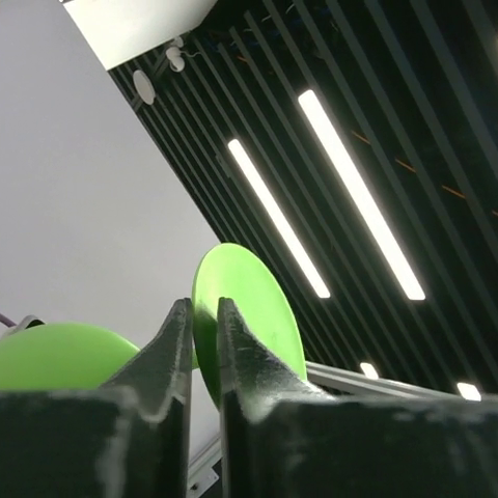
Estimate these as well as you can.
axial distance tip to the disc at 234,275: 0.6 in
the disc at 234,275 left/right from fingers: 0.4 in to the right
